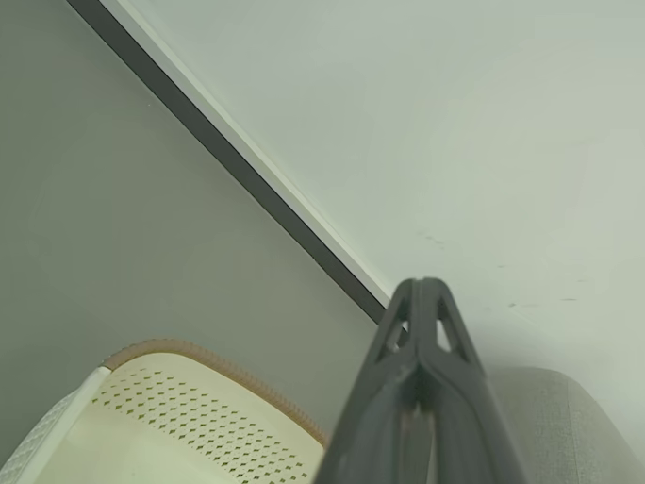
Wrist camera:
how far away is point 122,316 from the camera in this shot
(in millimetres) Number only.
567

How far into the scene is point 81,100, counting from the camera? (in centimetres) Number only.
64.5

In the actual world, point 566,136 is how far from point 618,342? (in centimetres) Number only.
42.2

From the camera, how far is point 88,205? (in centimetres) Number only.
59.6

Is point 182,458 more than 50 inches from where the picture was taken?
No.

